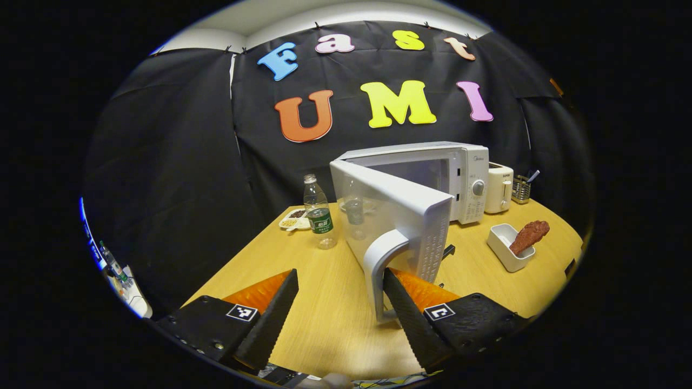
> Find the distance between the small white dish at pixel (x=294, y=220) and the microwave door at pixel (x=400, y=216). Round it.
55 centimetres.
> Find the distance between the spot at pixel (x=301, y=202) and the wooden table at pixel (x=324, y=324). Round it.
72 centimetres.
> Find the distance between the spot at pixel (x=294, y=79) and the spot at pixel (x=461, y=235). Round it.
104 centimetres.
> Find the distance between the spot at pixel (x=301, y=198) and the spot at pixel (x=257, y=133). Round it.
47 centimetres.
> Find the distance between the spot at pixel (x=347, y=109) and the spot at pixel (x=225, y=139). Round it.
65 centimetres.
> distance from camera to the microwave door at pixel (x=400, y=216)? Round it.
13 centimetres.
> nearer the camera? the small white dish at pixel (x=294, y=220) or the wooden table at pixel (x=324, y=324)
The wooden table.
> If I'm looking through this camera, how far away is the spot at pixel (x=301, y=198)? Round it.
87 centimetres.
